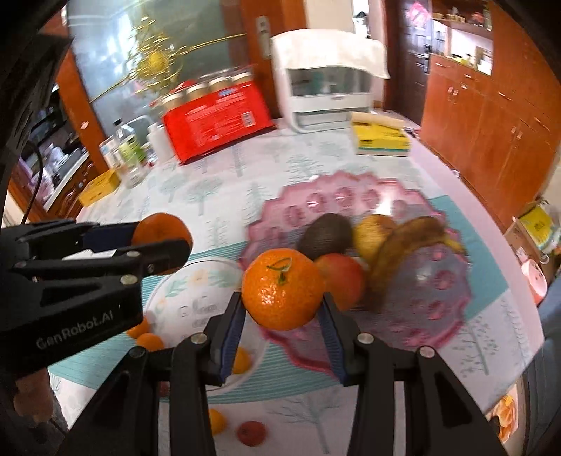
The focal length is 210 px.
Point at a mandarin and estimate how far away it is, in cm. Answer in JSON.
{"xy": [283, 285], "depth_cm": 10.0}
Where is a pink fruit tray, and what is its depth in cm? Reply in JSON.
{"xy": [421, 310], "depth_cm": 19.7}
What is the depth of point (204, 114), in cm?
46.2
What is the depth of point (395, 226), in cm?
24.2
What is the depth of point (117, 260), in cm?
7.4
